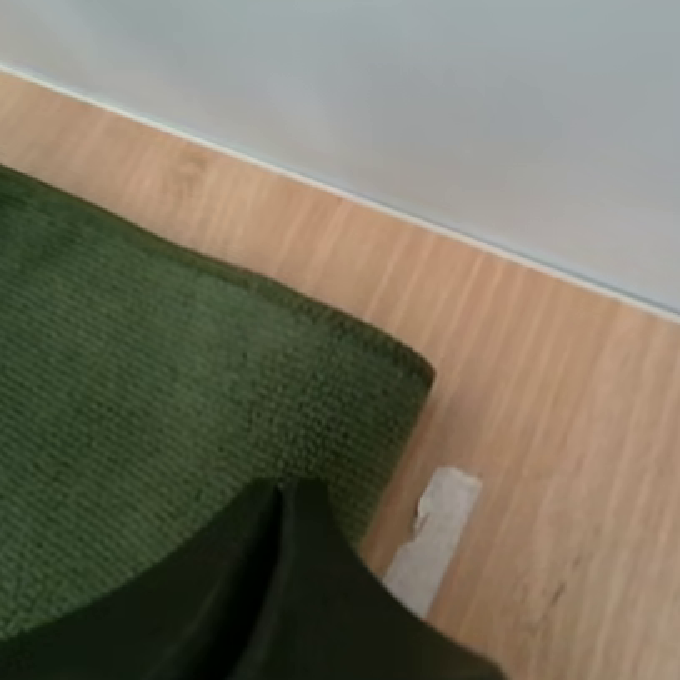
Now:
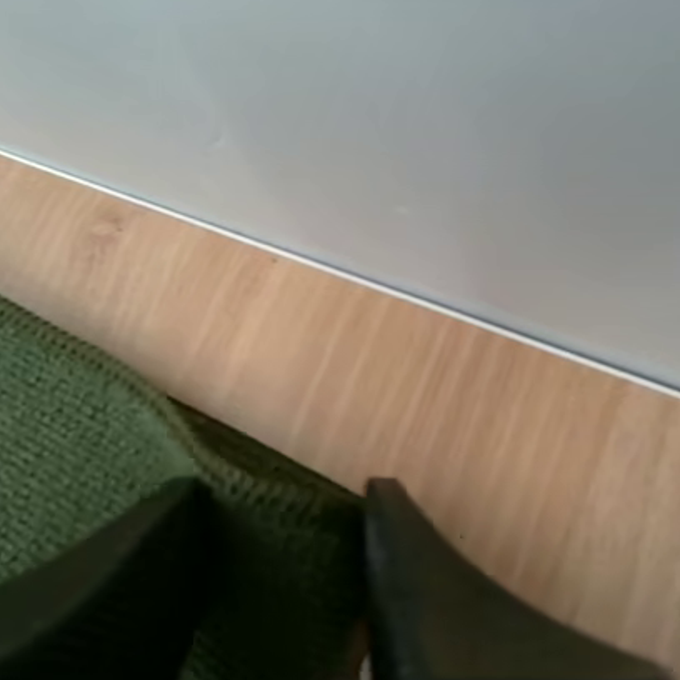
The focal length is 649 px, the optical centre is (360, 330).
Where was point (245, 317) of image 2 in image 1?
[317, 244]
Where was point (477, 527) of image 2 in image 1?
[506, 405]
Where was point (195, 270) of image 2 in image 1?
[273, 206]
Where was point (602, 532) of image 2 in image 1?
[601, 409]
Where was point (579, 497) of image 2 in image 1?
[583, 384]
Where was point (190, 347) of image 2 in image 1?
[271, 267]
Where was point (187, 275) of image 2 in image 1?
[266, 210]
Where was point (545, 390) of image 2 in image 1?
[559, 306]
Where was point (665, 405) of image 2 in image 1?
[650, 319]
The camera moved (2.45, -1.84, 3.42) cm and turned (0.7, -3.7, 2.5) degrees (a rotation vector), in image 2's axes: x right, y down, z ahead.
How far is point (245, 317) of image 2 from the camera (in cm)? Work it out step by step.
In image 1: (317, 244)
Lens distortion: small
Corrected for the turn = (317, 244) rotated by (-0.7, 3.7, -2.5) degrees = (355, 253)
Shift in x = 355 - 245 = 110 px
Pixels from centre = 355 - 360 = -5 px
Depth = (focal length · move right - pixels from centre · move ahead) / shift = (649 · 2.45 - (-5) · 3.42) / 110 = (1590.05 - (-17.1)) / 110 = 1607.15 / 110 = 14.6 cm
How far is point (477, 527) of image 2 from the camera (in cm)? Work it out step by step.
In image 1: (506, 405)
Lens distortion: small
Corrected for the turn = (506, 405) rotated by (-0.7, 3.7, -2.5) degrees = (554, 407)
Shift in y = 407 - 527 = -120 px
Pixels from centre = 407 - 330 = 77 px
Depth = (focal length · move down - pixels from centre · move ahead) / shift = (649 · (-1.84) - 77 · 3.42) / (-120) = (-1194.16 - 263.34) / (-120) = -1457.5 / (-120) = 12.1 cm
